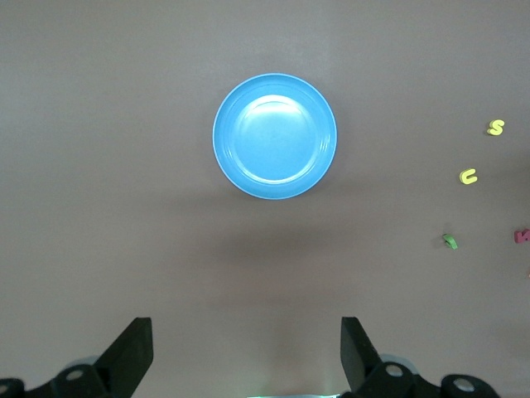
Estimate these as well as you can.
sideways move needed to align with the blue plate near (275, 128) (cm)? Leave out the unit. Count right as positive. 2.2
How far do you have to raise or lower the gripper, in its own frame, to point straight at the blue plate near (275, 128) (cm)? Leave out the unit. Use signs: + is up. 15.1
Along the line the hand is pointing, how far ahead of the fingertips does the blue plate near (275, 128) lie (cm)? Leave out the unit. 37.4
